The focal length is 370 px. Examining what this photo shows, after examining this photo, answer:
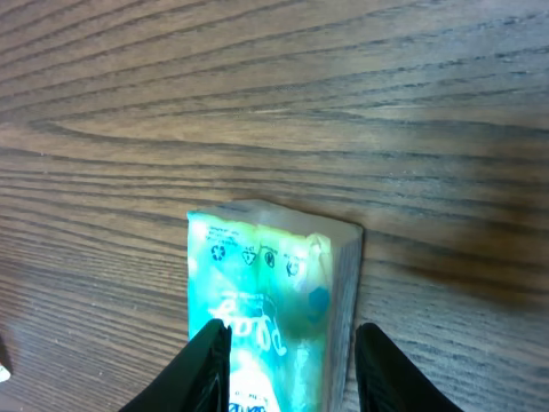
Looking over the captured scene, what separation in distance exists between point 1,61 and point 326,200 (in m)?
0.174

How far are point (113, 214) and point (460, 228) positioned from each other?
0.140 meters

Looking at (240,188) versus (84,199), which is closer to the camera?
(240,188)

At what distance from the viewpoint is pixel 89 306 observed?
7.38 inches

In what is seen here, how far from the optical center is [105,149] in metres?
0.163

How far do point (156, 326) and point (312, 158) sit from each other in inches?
4.17

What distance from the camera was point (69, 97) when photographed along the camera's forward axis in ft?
0.552

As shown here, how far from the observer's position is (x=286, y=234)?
0.101 meters

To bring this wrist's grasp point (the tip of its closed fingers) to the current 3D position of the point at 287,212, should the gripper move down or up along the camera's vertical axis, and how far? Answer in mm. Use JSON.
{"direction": "up", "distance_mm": 32}

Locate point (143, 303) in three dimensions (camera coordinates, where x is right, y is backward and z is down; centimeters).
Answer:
(-5.8, -16.9, 4.3)

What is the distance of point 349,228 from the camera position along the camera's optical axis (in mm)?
112

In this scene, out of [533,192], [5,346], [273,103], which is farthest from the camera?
[5,346]

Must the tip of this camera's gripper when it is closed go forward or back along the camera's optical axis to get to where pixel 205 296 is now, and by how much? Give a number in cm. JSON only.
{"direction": "forward", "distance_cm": 1.9}

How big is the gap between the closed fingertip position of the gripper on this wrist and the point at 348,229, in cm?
3.6

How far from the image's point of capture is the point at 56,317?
20.2 centimetres

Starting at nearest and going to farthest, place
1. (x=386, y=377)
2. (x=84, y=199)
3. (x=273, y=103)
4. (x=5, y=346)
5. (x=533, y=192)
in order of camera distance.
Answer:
(x=386, y=377)
(x=533, y=192)
(x=273, y=103)
(x=84, y=199)
(x=5, y=346)

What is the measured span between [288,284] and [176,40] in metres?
0.097

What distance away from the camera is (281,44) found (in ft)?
0.388

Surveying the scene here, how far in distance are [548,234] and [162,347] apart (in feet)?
0.505

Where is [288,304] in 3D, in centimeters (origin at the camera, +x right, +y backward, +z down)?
(0.4, -10.0, 2.7)

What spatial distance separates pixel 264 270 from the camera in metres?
0.103

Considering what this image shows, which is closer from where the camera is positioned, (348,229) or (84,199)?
(348,229)

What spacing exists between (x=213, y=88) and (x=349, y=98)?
0.165 ft

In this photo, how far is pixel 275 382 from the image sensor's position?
4.09 inches

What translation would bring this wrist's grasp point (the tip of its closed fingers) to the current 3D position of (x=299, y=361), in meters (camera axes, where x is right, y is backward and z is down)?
(-0.001, -0.005, 0.007)

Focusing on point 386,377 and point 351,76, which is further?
point 351,76

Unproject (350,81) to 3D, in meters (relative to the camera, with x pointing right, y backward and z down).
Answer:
(0.023, -0.110, -0.037)
